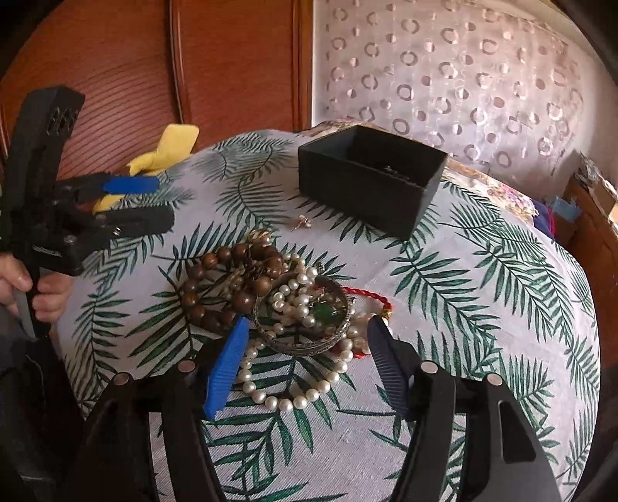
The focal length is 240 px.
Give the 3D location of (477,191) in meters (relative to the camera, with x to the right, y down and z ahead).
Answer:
(0.787, -0.319, 0.865)

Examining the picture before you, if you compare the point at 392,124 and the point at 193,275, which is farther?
the point at 392,124

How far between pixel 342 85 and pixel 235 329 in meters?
2.337

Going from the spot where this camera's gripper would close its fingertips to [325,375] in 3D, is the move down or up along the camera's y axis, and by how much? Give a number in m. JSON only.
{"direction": "down", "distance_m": 0.031}

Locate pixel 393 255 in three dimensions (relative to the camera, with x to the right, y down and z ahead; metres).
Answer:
(0.073, -0.005, 0.193)

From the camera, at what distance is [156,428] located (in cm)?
9.7

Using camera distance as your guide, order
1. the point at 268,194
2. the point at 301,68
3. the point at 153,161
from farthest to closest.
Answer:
the point at 301,68 > the point at 153,161 > the point at 268,194

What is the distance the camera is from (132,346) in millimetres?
134

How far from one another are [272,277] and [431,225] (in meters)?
0.172

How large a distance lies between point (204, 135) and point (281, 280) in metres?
0.952

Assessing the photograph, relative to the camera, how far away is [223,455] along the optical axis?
0.093m

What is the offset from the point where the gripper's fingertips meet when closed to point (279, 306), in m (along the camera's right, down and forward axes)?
(-0.019, -0.007, 0.019)

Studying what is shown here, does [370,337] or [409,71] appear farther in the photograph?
[409,71]

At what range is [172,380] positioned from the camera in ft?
0.212

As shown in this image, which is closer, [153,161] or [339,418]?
[339,418]

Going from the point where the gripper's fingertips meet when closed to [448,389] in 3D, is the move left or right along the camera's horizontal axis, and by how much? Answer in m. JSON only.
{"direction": "right", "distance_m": 0.046}

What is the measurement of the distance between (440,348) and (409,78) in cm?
209.7

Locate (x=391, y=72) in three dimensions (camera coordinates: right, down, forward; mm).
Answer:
(691, -1546, 1412)

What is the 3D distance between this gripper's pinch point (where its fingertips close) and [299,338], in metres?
0.021

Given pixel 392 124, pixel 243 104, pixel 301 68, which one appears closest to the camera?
pixel 243 104

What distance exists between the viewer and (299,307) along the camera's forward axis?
0.465 feet

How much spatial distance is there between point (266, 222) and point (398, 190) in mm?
124

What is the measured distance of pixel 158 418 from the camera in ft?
0.333

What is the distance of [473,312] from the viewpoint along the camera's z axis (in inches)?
5.88

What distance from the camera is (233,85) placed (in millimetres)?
800

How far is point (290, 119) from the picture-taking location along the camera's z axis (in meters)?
1.207

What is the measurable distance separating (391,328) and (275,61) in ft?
4.250
